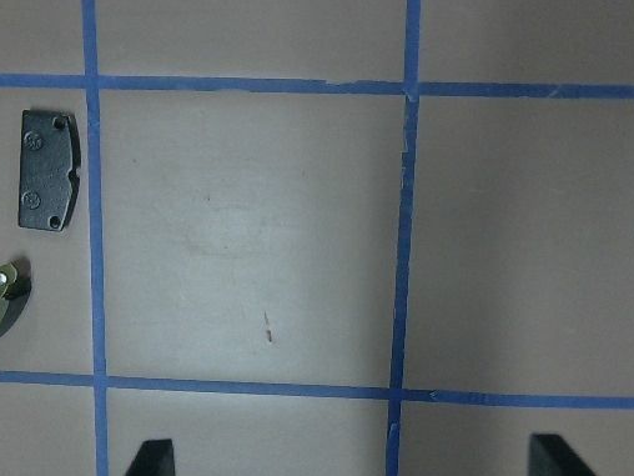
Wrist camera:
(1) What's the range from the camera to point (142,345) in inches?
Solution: 18.3
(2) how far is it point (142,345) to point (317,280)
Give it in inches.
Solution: 5.9
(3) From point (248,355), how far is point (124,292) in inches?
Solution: 4.3
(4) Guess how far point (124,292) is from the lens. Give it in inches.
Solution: 18.0
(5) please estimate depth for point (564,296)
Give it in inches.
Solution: 17.8
